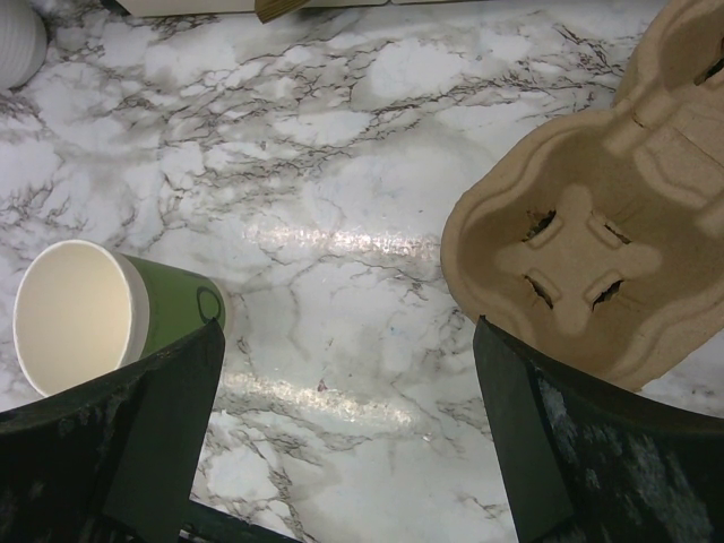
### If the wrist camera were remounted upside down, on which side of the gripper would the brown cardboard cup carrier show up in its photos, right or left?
Left.

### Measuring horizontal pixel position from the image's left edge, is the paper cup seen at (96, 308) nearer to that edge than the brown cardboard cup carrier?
Yes.

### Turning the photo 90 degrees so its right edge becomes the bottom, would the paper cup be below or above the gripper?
Above.

